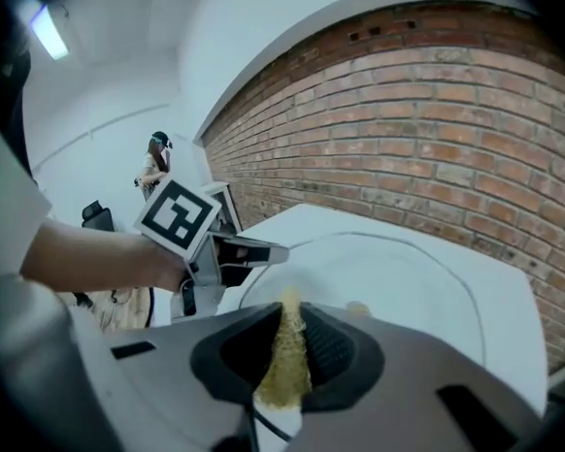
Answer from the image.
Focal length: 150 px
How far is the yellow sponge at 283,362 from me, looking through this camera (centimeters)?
Somewhere near 7.9 centimeters.

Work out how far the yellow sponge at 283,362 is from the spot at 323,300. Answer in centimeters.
Roughly 16.6 centimeters in a straight line.

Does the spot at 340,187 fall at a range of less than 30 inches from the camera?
Yep

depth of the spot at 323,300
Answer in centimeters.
That's 22.6 centimeters.

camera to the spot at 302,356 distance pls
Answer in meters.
Around 0.082 meters.

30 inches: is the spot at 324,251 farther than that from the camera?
Nope

